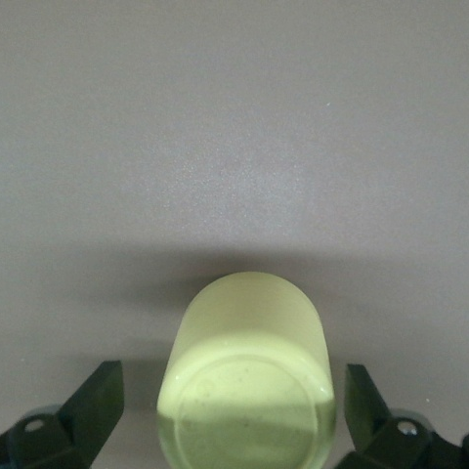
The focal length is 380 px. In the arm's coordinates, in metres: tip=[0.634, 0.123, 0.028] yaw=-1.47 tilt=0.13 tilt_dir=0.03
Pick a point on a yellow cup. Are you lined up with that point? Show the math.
Yellow cup: pixel (245, 375)
Going straight down, the gripper lands at: (237, 373)
Gap right in the picture ≈ 0.005 m
Gap up in the picture ≈ 0.018 m
Picture right, in the arm's axes = (cos(yaw), sin(yaw)) = (cos(-1.47), sin(-1.47)) = (0.101, -0.995)
Picture up, in the arm's axes = (-sin(yaw), cos(yaw)) = (0.995, 0.101)
Move = gap right × picture right + gap up × picture up = 0.005 × (0.101, -0.995) + 0.018 × (0.995, 0.101) = (0.018, -0.003) m
Goal = tip + move = (0.634, 0.123) + (0.018, -0.003) = (0.652, 0.120) m
Distance to move = √(0.018² + (-0.003)²) = 0.018 m
Lined up (within 0.02 m)? 0.018 < 0.02, so yes
